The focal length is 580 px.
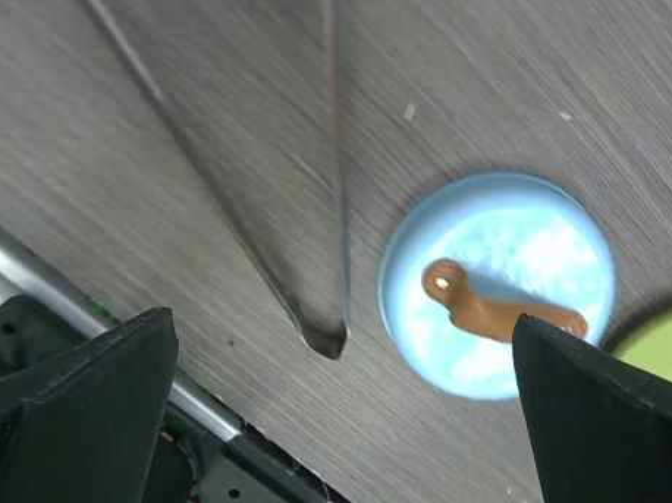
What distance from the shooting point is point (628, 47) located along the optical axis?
24.3cm

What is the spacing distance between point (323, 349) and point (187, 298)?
2.80 inches

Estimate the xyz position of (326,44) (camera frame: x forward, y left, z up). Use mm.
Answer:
(241, 4, 86)

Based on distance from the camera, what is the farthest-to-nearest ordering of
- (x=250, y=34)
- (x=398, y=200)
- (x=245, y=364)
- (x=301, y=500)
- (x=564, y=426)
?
1. (x=301, y=500)
2. (x=245, y=364)
3. (x=398, y=200)
4. (x=250, y=34)
5. (x=564, y=426)

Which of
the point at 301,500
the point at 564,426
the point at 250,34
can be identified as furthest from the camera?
the point at 301,500

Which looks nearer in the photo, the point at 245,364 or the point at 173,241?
the point at 173,241

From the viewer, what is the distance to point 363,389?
297 mm

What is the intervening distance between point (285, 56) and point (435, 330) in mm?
135

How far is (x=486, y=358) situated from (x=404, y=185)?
0.289 ft

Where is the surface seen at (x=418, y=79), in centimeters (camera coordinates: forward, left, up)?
(24.6, -3.6, 7.3)

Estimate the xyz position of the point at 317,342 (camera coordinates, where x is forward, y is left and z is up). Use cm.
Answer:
(28.7, 0.9, -4.5)

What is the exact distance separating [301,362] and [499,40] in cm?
17.6

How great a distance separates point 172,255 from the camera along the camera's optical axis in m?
0.270

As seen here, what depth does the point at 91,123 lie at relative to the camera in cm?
25.0

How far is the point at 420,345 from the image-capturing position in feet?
0.858

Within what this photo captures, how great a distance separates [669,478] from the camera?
0.250 ft

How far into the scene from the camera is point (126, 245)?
0.880 ft

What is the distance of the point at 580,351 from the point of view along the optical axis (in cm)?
11.3

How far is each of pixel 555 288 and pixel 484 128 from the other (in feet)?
0.255

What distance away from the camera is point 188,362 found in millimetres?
289

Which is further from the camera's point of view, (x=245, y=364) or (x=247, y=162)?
(x=245, y=364)

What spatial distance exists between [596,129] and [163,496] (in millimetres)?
256

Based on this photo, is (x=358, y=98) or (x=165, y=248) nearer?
(x=358, y=98)
